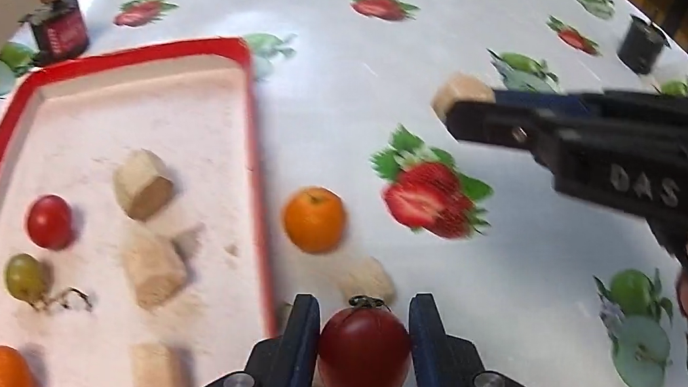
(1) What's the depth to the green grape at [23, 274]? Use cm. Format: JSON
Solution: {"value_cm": 16.2}
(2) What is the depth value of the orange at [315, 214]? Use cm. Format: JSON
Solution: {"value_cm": 20.7}
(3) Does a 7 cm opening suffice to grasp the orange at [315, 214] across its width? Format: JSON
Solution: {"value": true}
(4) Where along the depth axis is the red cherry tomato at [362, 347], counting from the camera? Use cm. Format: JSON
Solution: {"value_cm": 11.3}
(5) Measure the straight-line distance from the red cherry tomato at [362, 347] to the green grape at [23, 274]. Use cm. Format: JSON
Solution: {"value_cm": 19.3}
